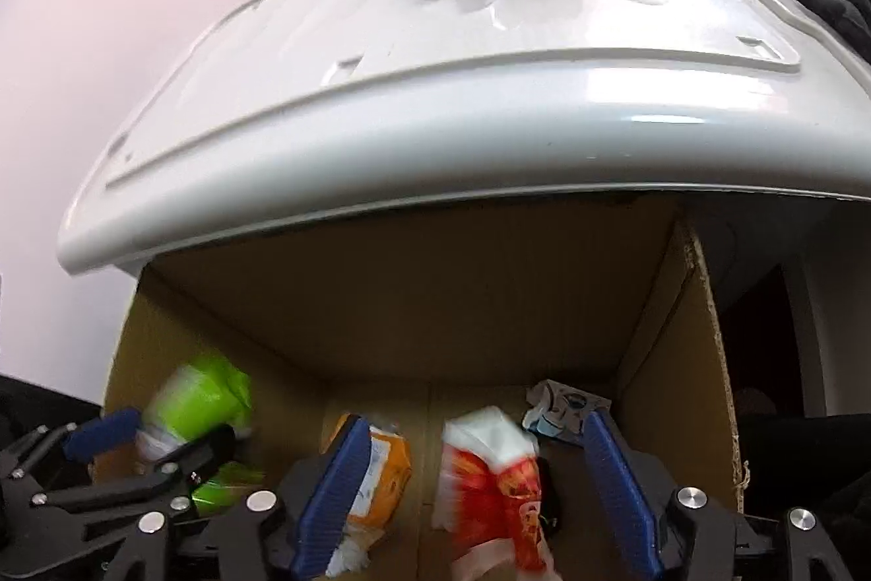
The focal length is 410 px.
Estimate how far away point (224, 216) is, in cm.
15.9
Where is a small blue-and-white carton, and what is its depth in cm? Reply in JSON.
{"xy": [566, 407], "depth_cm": 38.1}
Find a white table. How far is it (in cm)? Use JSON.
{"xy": [474, 126], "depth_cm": 13.4}
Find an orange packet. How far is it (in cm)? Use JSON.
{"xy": [381, 476], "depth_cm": 39.7}
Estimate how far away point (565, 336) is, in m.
0.305
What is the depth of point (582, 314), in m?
0.268
